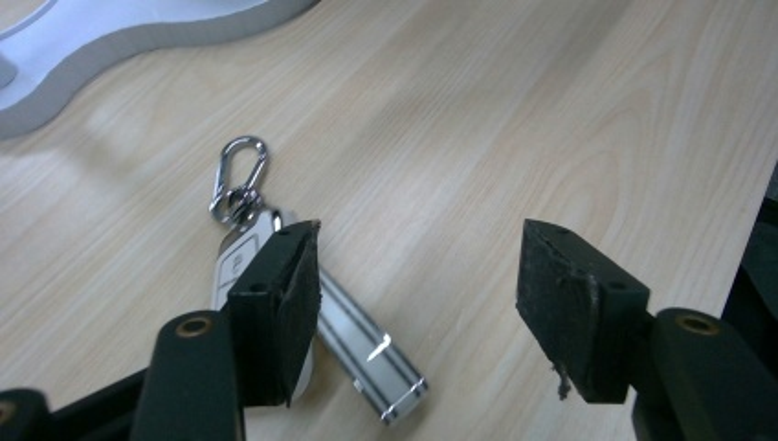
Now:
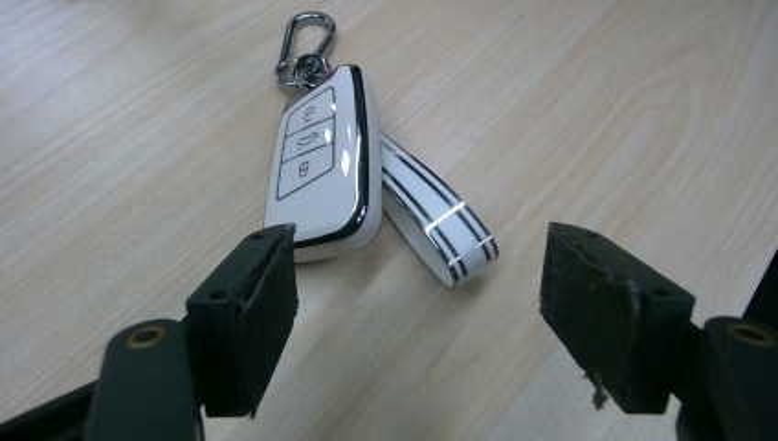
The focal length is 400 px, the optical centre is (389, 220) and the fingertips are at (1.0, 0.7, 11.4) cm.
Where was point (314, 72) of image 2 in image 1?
[247, 205]
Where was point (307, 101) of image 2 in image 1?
[236, 248]
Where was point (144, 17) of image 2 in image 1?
[86, 163]
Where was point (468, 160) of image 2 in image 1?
[404, 274]
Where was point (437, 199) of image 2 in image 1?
[365, 340]
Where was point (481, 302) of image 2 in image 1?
[426, 429]
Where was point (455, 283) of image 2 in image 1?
[391, 430]
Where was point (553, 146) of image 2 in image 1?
[487, 244]
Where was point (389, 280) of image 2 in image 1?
[335, 414]
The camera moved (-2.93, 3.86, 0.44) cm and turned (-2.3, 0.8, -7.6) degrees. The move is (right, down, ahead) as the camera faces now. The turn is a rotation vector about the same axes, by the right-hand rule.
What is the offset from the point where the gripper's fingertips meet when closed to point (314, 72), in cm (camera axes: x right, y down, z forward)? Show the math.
Same point in image 1: (247, 205)
Lens distortion: small
Without the rotation = (247, 205) rotated by (2.3, -0.8, 7.6) degrees = (245, 170)
Parallax in y = 170 − 72 = 98 px
Pixels from centre = 170 − 220 = -50 px
Depth = (focal length × move down − pixels from centre × move ahead) ÷ parallax = (400 × 3.86 − (-50) × 0.44) ÷ 98 = (1544 − (-22)) ÷ 98 = 1566 ÷ 98 = 16.0 cm
Right of the camera = (x − centre x) × depth ÷ focal length = (314 − 389) × 16.0 ÷ 400 = -3.0 cm
Down from the camera = (y − centre y) × depth ÷ focal length = (72 − 220) × 16.0 ÷ 400 = -5.9 cm
From the fingertips = (right, down, depth) − fingertips = (-3.0, -5.9, 16.0) − (1.0, 0.7, 11.4) = (-4.0, -6.6, 4.6) cm
Between the fingers? no
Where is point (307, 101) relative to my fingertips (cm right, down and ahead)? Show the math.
Same point in image 1: (236, 248)
Lens distortion: small
Without the rotation = (236, 248) rotated by (2.3, -0.8, 7.6) degrees = (228, 211)
Parallax in y = 211 − 101 = 110 px
Pixels from centre = 211 − 220 = -9 px
Depth = (focal length × move down − pixels from centre × move ahead) ÷ parallax = (400 × 3.86 − (-9) × 0.44) ÷ 110 = (1544 − (-3.96)) ÷ 110 = 1547.96 ÷ 110 = 14.1 cm
Right of the camera = (x − centre x) × depth ÷ focal length = (307 − 389) × 14.1 ÷ 400 = -2.9 cm
Down from the camera = (y − centre y) × depth ÷ focal length = (101 − 220) × 14.1 ÷ 400 = -4.2 cm
From the fingertips = (right, down, depth) − fingertips = (-2.9, -4.2, 14.1) − (1.0, 0.7, 11.4) = (-3.9, -4.9, 2.7) cm
Between the fingers? no
